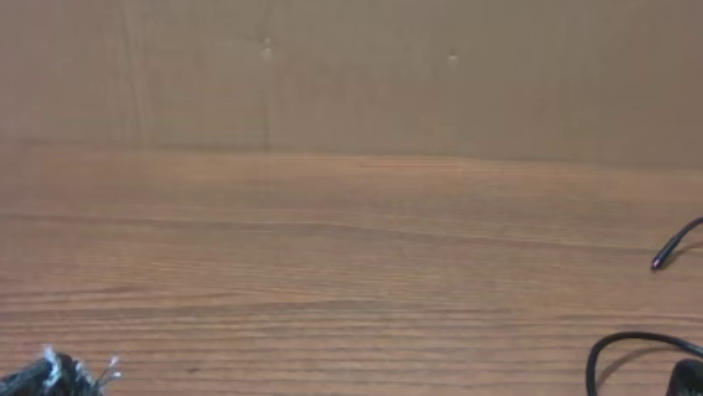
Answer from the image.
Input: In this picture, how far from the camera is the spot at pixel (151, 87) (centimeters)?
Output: 64.1 centimeters
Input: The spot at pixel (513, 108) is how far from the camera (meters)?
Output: 0.601 meters
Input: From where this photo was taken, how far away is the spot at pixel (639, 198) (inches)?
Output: 21.2 inches
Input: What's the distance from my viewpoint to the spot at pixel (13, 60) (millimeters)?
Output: 647 millimeters
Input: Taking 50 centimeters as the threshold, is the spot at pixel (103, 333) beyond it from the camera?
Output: No
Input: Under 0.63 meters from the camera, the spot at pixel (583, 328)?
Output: Yes
